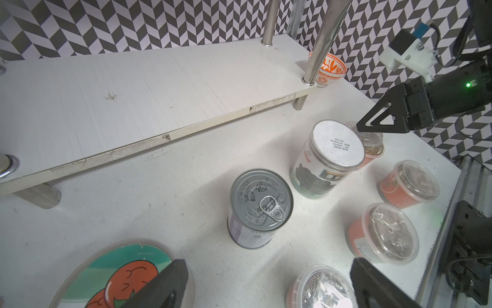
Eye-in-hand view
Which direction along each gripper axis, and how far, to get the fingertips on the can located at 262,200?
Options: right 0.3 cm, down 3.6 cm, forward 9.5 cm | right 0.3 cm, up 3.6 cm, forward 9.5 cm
right 0.3 cm, down 3.6 cm, forward 9.5 cm
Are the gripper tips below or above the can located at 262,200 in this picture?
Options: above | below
below
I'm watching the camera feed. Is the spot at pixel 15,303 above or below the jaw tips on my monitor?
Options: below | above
below
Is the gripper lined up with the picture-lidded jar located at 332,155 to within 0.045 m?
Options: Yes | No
No
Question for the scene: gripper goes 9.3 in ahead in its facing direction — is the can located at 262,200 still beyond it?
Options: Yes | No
No
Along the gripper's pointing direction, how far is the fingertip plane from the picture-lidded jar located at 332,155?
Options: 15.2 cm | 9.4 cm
15.2 cm
